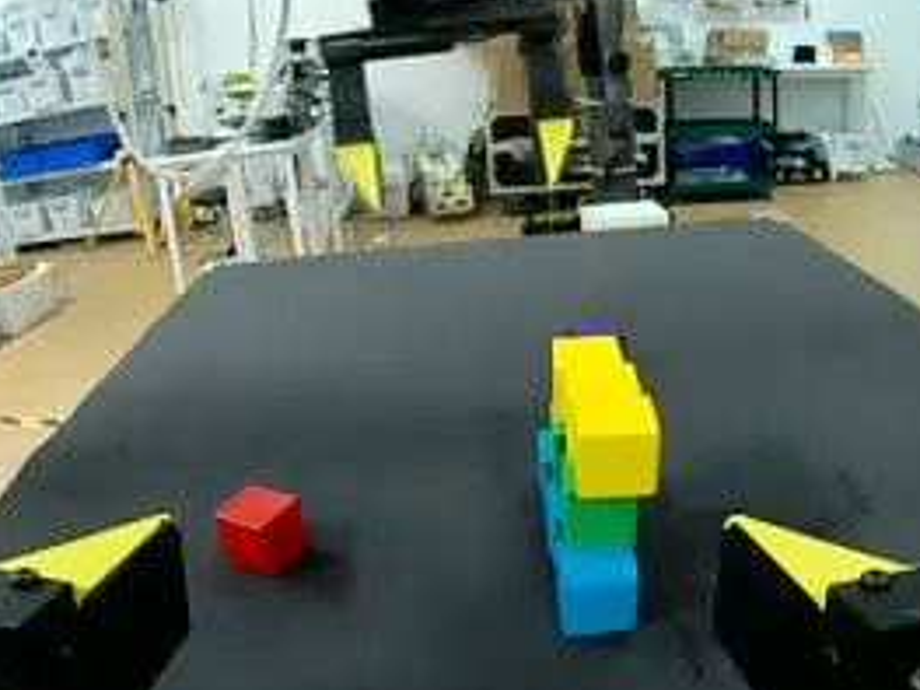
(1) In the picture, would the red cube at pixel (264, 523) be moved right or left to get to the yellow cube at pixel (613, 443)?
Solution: right
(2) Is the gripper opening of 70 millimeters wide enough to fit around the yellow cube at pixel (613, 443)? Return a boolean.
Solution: true
